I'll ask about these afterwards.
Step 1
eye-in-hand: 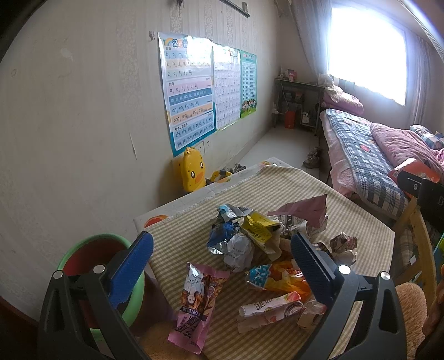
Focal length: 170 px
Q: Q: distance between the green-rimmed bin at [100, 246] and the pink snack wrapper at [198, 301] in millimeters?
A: roughly 294 millimeters
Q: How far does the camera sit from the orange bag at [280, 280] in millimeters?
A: roughly 227 millimeters
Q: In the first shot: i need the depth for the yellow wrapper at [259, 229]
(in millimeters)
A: roughly 280 millimeters
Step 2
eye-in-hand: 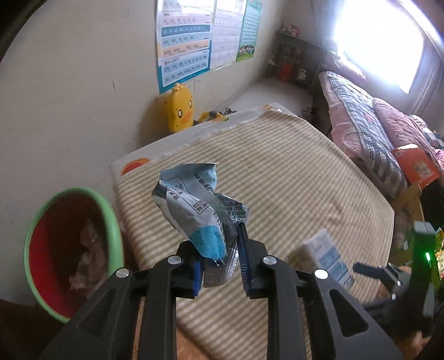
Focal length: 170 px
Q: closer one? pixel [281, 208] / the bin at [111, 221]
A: the bin at [111, 221]
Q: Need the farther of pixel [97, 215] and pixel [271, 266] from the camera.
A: pixel [97, 215]
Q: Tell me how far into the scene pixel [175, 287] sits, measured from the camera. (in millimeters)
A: roughly 64 millimeters
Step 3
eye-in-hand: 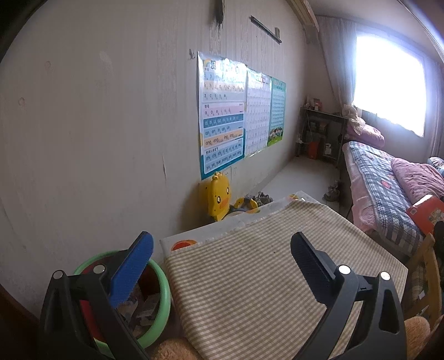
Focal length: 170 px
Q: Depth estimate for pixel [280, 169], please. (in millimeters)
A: roughly 1837 millimeters
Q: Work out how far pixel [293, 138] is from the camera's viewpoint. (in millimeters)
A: roughly 2031 millimeters
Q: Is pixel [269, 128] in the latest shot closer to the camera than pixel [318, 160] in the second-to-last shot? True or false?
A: false
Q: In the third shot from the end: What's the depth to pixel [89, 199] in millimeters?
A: roughly 442 millimeters
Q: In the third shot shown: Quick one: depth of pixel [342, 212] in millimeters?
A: roughly 1094 millimeters
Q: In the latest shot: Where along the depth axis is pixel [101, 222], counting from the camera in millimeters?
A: roughly 447 millimeters
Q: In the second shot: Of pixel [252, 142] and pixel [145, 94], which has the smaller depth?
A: pixel [252, 142]
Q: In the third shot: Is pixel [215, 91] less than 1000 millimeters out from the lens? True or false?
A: true
